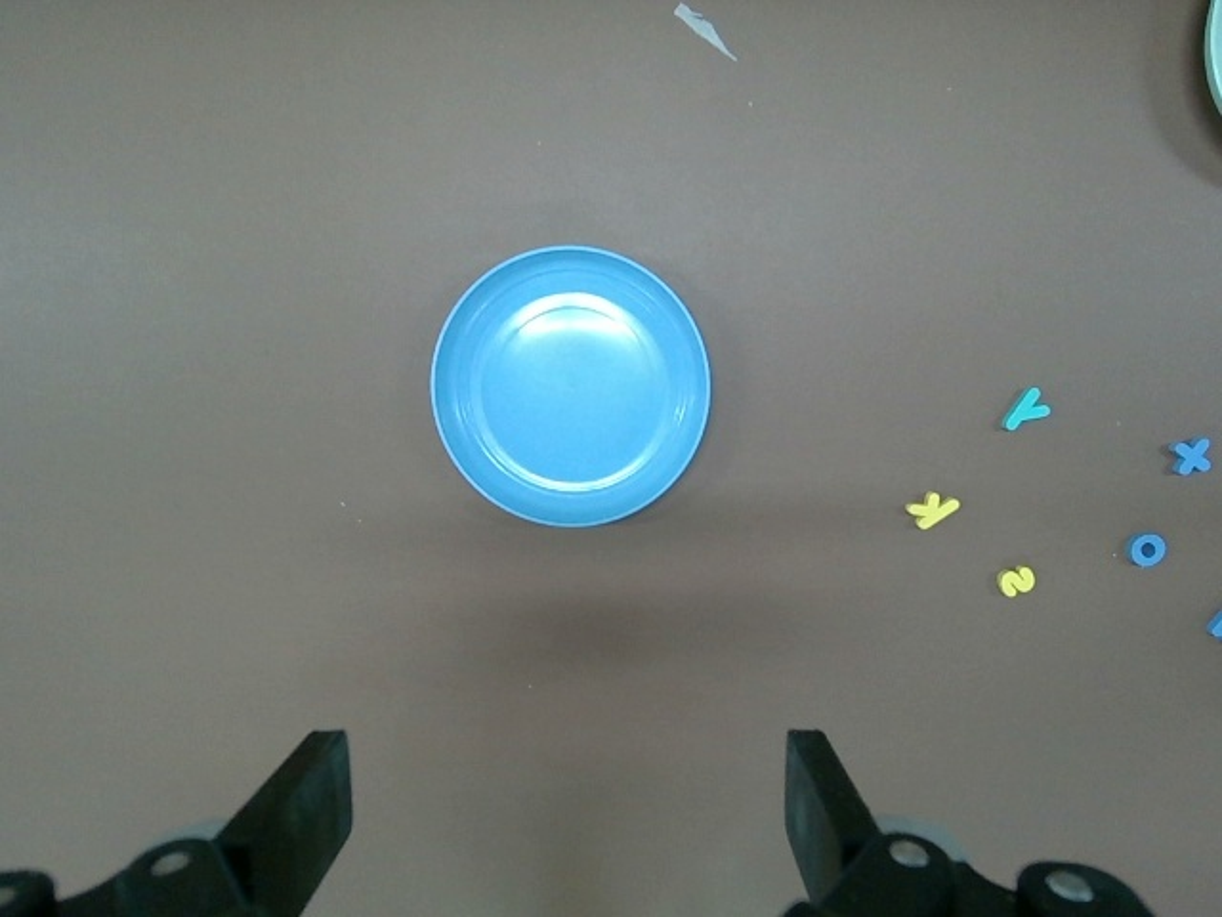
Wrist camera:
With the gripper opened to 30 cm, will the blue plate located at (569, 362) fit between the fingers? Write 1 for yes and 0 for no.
1

